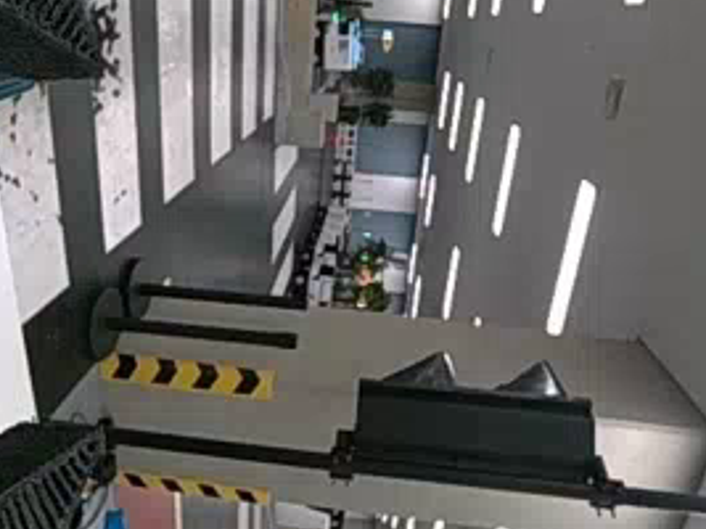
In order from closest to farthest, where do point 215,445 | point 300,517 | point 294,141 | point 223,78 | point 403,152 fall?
point 215,445
point 223,78
point 294,141
point 300,517
point 403,152

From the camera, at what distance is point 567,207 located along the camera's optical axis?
4546mm

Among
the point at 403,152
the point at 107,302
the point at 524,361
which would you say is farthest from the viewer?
the point at 403,152

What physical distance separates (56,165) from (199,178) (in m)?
1.800

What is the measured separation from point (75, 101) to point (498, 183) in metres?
5.519

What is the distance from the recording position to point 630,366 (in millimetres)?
2946

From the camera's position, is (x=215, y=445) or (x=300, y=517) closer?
(x=215, y=445)

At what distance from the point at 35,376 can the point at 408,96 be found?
1306.3 cm

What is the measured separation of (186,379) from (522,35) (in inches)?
220.72

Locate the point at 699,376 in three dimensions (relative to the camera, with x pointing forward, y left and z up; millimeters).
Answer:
(2665, -1554, -504)

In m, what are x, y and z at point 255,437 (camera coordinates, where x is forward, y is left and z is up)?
(2.632, 0.452, -0.796)

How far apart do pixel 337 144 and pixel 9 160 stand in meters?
12.916

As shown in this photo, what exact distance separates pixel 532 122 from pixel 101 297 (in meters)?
4.605

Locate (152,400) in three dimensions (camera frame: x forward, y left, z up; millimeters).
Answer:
(2606, 928, -628)

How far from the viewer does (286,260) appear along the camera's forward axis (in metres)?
8.649

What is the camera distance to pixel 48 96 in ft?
6.286

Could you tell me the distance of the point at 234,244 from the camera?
504.0 cm

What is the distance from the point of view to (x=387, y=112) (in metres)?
13.968

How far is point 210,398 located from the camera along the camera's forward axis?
8.488ft

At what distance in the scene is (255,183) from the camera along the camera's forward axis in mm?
5635

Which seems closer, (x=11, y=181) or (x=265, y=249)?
(x=11, y=181)

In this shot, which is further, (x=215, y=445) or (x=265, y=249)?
(x=265, y=249)

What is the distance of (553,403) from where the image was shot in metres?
1.780
